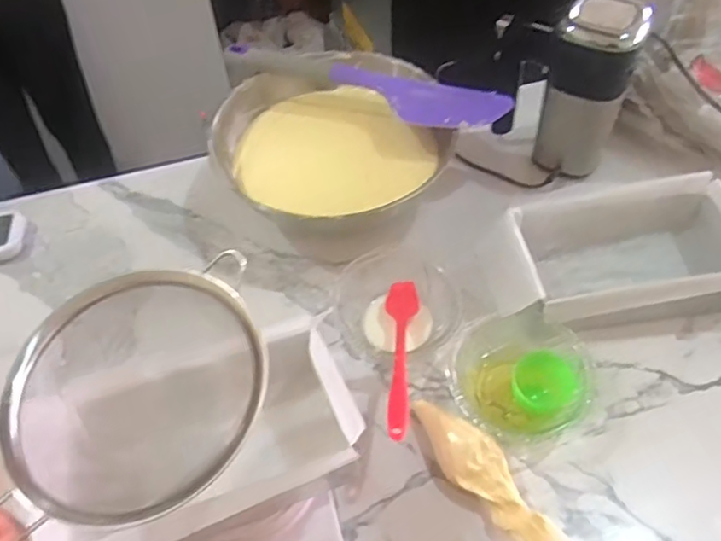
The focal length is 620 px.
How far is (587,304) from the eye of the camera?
1.941 ft

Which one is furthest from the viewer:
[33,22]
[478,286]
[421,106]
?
[33,22]

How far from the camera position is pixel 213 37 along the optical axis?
167.6 centimetres

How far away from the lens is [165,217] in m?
0.718

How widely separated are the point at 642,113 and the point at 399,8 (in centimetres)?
84.0

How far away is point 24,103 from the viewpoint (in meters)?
1.435

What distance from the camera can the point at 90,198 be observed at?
0.743 metres

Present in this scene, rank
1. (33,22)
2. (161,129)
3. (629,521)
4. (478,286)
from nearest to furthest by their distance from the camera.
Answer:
1. (629,521)
2. (478,286)
3. (33,22)
4. (161,129)

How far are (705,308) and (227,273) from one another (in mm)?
480

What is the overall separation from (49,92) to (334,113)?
41.57 inches

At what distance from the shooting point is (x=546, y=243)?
0.627m

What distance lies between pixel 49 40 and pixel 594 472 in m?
1.453

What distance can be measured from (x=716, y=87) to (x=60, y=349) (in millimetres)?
754

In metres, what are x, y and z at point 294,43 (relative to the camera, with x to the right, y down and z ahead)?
(-0.204, -0.703, 1.912)

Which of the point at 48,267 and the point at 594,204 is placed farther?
the point at 48,267

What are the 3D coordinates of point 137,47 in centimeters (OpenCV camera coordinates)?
(-58.0, -58.2, 160.5)

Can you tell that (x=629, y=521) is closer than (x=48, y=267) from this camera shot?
Yes

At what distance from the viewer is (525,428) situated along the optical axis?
1.816 ft

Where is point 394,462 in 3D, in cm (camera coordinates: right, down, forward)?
(3.0, 16.7, 53.4)

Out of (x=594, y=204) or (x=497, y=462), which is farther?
(x=594, y=204)

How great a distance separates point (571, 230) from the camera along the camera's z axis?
0.613 m

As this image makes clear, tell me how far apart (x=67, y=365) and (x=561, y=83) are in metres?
0.568

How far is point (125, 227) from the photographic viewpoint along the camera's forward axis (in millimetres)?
714
